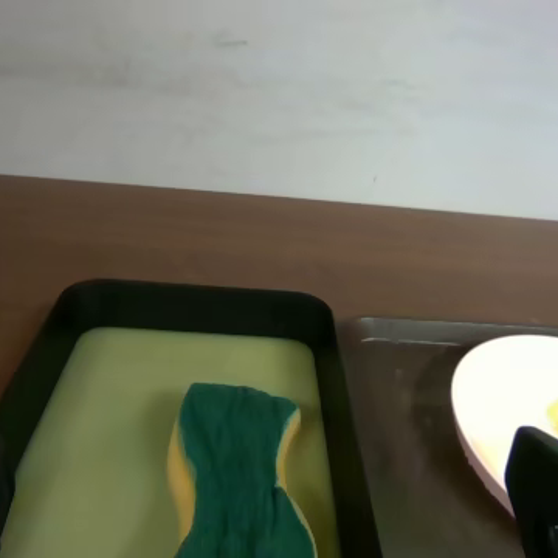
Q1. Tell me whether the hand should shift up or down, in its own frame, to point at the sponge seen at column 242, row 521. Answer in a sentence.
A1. Move the gripper down.

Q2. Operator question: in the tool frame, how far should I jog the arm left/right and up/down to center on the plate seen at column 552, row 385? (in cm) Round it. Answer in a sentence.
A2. Move the gripper 21 cm to the right and 16 cm down.

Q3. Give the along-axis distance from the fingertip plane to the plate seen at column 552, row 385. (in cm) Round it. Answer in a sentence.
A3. It's 22 cm.

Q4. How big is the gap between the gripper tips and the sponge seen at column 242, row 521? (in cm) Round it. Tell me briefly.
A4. My estimate: 15 cm.

